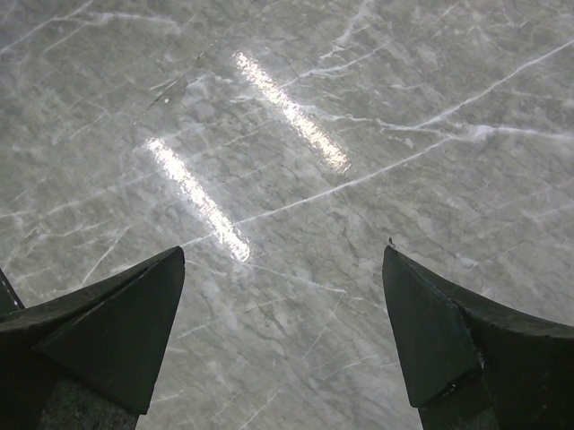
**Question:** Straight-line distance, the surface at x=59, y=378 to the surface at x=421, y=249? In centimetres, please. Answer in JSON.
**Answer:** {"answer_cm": 26}

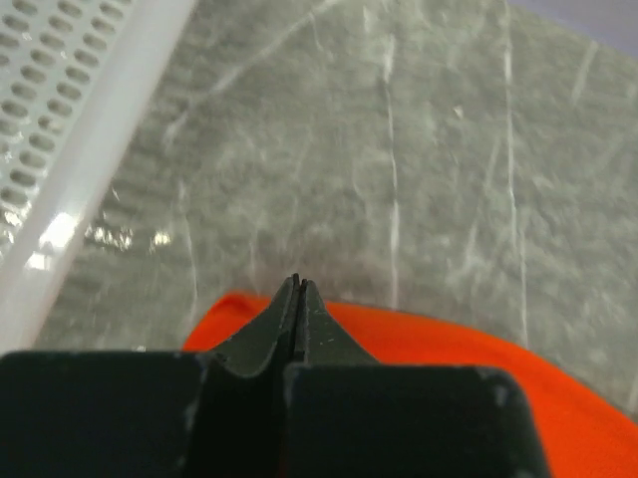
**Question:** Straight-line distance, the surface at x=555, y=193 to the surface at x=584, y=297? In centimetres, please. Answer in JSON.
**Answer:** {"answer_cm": 9}

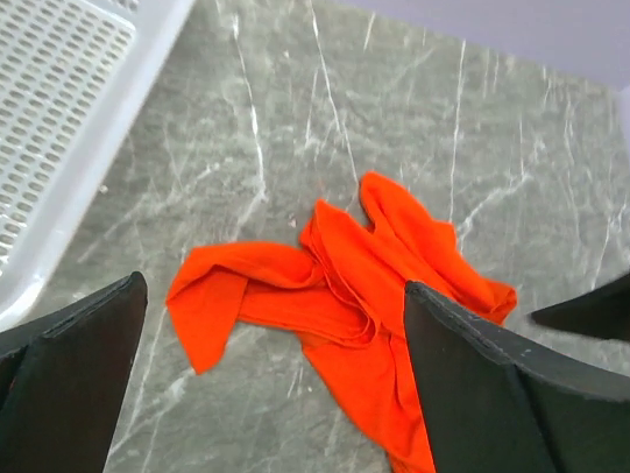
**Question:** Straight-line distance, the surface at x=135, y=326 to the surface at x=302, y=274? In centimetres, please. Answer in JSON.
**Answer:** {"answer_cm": 29}

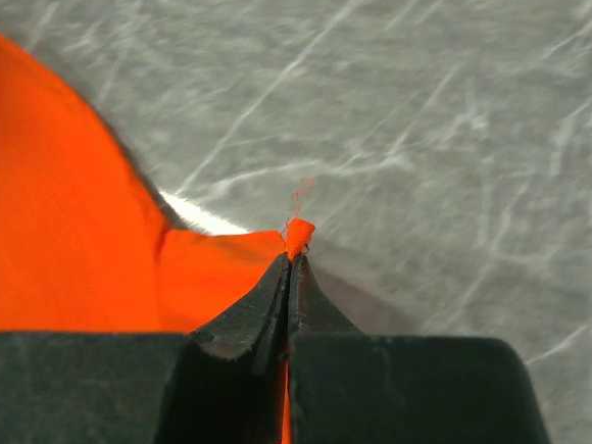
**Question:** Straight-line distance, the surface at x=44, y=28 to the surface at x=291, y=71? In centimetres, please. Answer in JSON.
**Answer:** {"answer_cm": 27}

